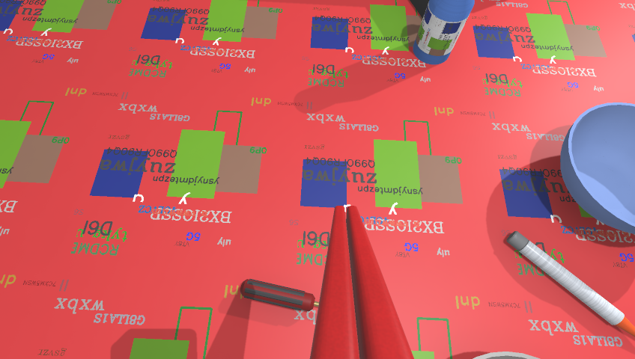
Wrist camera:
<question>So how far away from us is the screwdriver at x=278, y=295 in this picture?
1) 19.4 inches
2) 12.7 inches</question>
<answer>2) 12.7 inches</answer>
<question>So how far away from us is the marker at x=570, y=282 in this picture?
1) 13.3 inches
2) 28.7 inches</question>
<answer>1) 13.3 inches</answer>
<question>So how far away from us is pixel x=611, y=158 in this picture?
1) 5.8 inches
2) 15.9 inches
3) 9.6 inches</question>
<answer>2) 15.9 inches</answer>
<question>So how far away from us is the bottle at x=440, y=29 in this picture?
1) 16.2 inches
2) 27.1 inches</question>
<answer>1) 16.2 inches</answer>
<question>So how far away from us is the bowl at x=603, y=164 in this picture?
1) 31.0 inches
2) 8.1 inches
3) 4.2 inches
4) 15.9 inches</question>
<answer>4) 15.9 inches</answer>
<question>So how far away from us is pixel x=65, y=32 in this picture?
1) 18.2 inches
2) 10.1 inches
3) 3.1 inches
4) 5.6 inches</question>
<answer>1) 18.2 inches</answer>
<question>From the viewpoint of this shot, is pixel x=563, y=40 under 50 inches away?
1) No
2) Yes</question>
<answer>2) Yes</answer>
